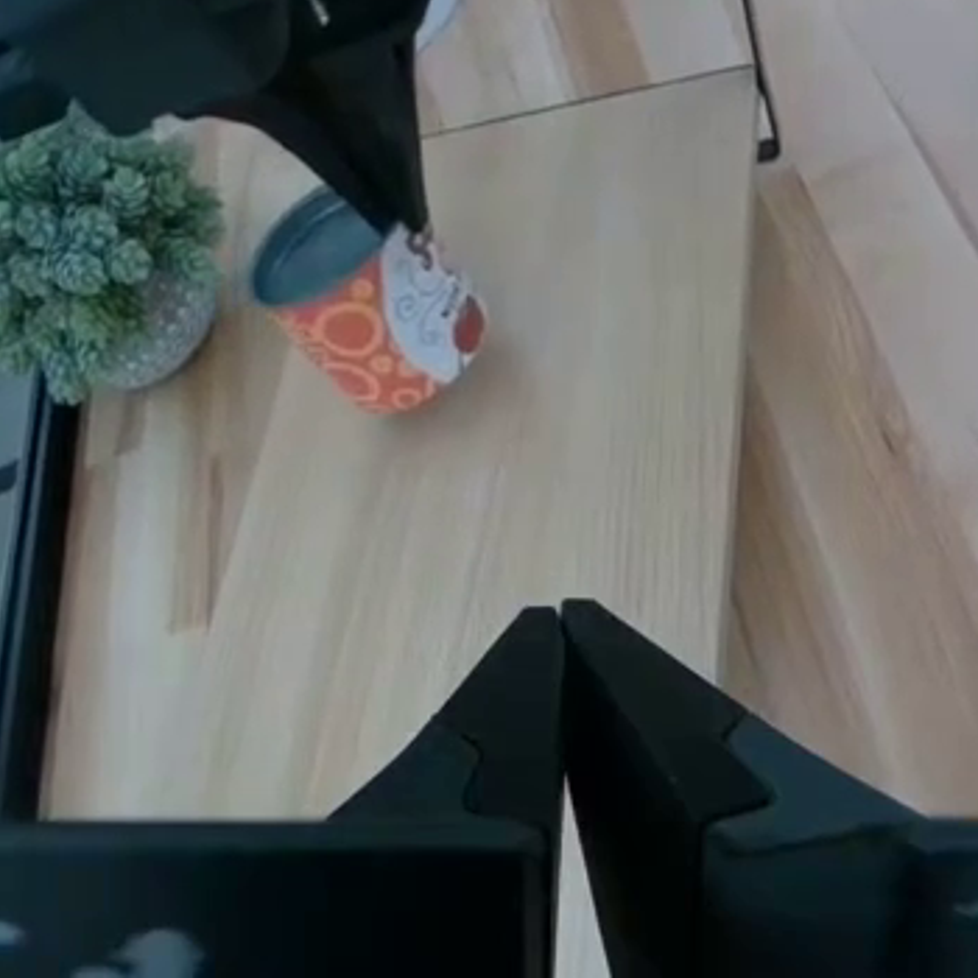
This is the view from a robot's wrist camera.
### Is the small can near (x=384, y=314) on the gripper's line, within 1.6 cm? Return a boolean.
false

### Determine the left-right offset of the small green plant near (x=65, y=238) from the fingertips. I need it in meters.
Centering the tool tip on the small green plant near (x=65, y=238) calls for a sideways translation of 0.190 m left.

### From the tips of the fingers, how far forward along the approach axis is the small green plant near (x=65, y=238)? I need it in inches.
To be level with the small green plant near (x=65, y=238), the gripper must still advance 12.4 in.

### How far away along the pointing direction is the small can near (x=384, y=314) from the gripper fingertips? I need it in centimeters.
The remaining forward travel before the fingers are even with the small can near (x=384, y=314) is 19.4 cm.

